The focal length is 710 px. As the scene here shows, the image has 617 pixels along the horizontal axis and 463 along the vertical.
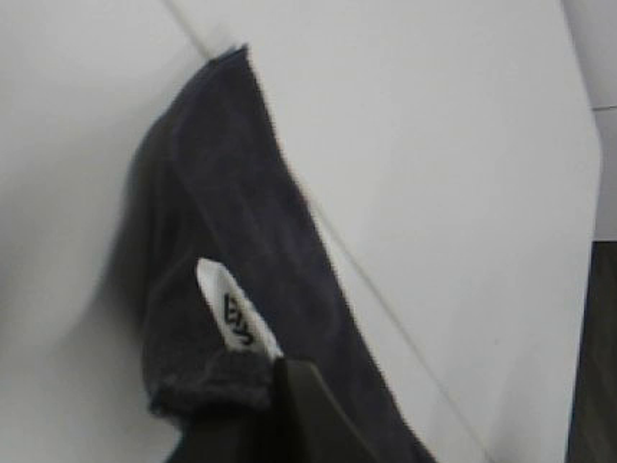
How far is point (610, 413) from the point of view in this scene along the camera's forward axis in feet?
12.659

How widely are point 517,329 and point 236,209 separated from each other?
0.443 meters

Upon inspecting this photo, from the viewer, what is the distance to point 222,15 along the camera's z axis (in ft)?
1.114

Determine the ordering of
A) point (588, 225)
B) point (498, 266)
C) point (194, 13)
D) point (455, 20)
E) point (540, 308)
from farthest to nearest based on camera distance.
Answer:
point (588, 225), point (540, 308), point (498, 266), point (455, 20), point (194, 13)

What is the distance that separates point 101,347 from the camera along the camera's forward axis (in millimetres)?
270

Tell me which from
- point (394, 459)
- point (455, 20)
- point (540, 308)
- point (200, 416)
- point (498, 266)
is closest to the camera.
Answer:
point (200, 416)

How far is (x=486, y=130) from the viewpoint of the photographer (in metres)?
0.648

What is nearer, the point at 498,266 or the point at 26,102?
the point at 26,102

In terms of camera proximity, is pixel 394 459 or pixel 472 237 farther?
pixel 472 237

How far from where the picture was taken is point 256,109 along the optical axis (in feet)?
1.155

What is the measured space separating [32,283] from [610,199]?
1170 mm

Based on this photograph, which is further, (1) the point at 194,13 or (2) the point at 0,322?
(1) the point at 194,13

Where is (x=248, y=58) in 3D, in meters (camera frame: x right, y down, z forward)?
(-0.030, -0.086, 0.350)

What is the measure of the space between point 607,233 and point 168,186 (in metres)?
1.182

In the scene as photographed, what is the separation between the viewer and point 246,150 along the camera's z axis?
344mm

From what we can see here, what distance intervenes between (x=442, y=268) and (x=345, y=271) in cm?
14.9

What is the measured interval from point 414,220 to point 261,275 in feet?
0.644

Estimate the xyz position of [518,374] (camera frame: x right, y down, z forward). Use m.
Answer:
(0.199, 0.136, 0.697)

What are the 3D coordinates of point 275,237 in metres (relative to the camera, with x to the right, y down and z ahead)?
(-0.017, 0.003, 0.359)

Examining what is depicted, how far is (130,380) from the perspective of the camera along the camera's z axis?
282mm

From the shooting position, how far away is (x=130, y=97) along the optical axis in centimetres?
28.8

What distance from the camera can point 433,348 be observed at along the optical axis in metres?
0.533

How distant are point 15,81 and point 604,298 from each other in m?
4.062
